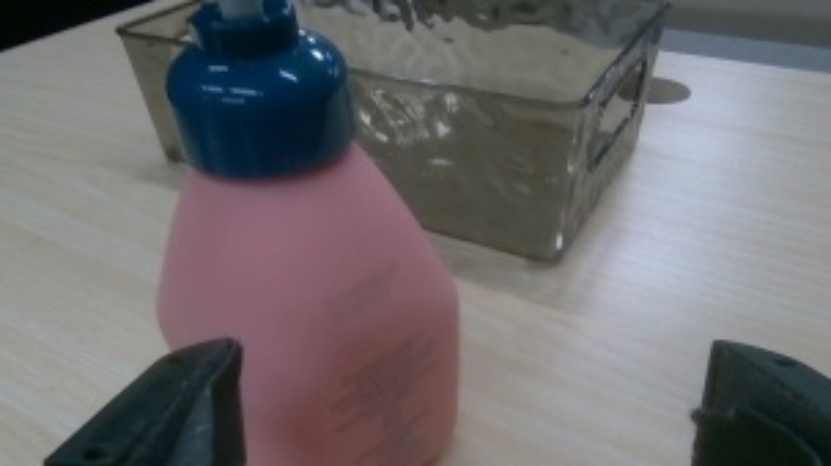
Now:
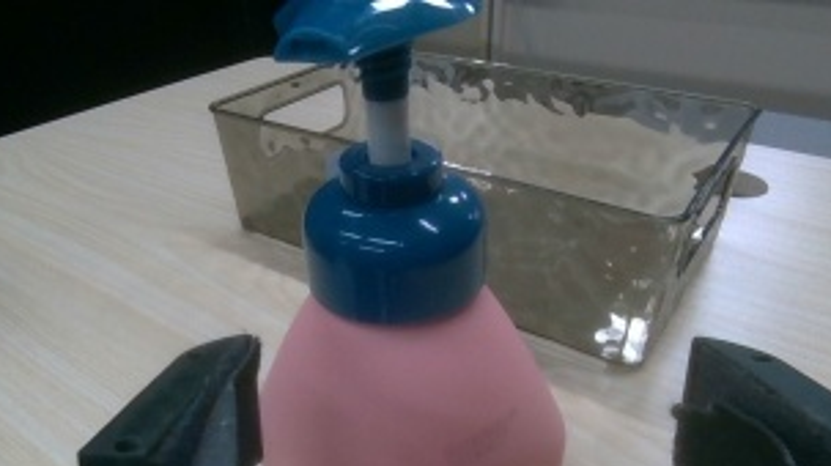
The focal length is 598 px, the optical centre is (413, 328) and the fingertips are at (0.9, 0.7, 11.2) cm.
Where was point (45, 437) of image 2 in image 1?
out of view
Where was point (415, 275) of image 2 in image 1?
[279, 126]
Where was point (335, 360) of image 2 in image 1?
[215, 222]
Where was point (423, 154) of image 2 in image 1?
[275, 4]
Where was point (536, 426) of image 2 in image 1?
[420, 284]
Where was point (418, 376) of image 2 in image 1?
[292, 229]
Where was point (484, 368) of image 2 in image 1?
[357, 221]
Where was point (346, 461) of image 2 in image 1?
[234, 320]
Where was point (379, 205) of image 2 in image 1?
[236, 56]
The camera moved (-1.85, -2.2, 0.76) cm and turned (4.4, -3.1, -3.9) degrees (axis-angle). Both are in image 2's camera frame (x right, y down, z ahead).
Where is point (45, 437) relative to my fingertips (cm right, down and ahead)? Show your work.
Same point in image 1: out of view, so can't triangulate
Depth ≈ 24.7 cm
Right of the camera = (x - centre x) · depth / focal length = (45 - 413) · 24.7 / 598 = -15.2 cm
Down from the camera = (y - centre y) · depth / focal length = (437 - 328) · 24.7 / 598 = 4.5 cm
From the fingertips = (right, down, depth) - fingertips = (-15.2, 4.5, 24.7) - (0.9, 0.7, 11.2) = (-16.1, 3.8, 13.5) cm
Would the fingertips close on that exact spot? no
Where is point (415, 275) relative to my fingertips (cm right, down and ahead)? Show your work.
Same point in image 1: (279, 126)
Lens distortion: small
With the camera's turn undone = (279, 126) rotated by (-4.4, 3.1, 3.9) degrees = (327, 170)
Disparity in y = 170 - 275 = -105 px
Pixels from centre = 170 - 328 = -158 px
Depth = (focal length · move down - pixels from centre · move ahead) / disparity = (598 · (-2.2) - (-158) · 0.76) / (-105) = (-1315.6 - (-120.08)) / (-105) = -1195.52 / (-105) = 11.4 cm
Right of the camera = (x - centre x) · depth / focal length = (415 - 413) · 11.4 / 598 = 0.0 cm
Down from the camera = (y - centre y) · depth / focal length = (275 - 328) · 11.4 / 598 = -1.0 cm
From the fingertips = (right, down, depth) - fingertips = (0.0, -1.0, 11.4) - (0.9, 0.7, 11.2) = (-0.9, -1.7, 0.2) cm
Would the fingertips close on that exact spot? maybe
